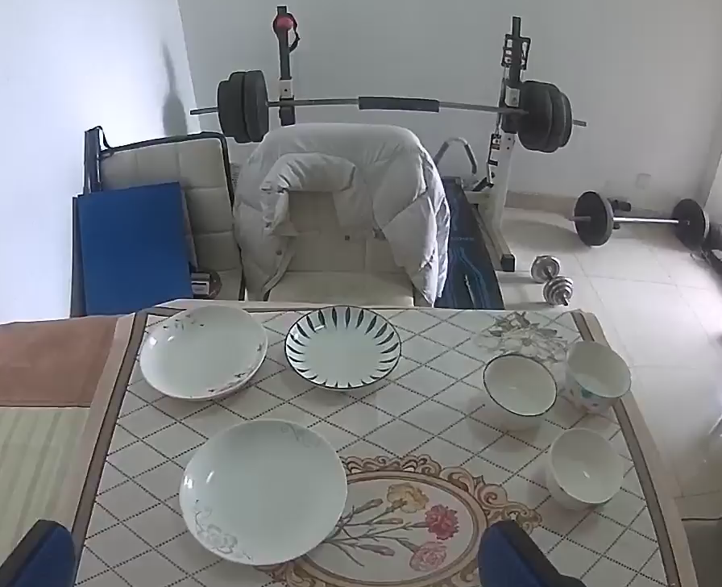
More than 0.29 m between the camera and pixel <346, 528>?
yes
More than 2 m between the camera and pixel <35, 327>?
no
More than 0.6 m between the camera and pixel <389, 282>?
yes
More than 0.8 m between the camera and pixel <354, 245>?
yes
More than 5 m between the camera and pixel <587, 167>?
no
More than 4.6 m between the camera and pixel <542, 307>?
no
